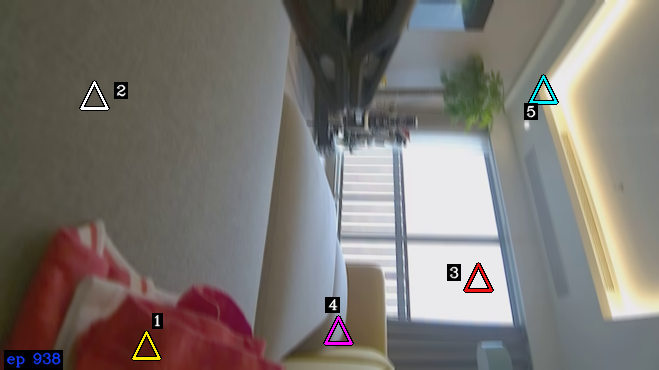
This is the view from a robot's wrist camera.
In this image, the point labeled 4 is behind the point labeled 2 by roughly two hundred four centimetres.
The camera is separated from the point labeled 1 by thirteen centimetres.
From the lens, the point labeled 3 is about four hundred centimetres away.
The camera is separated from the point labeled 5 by three hundred forty-one centimetres.
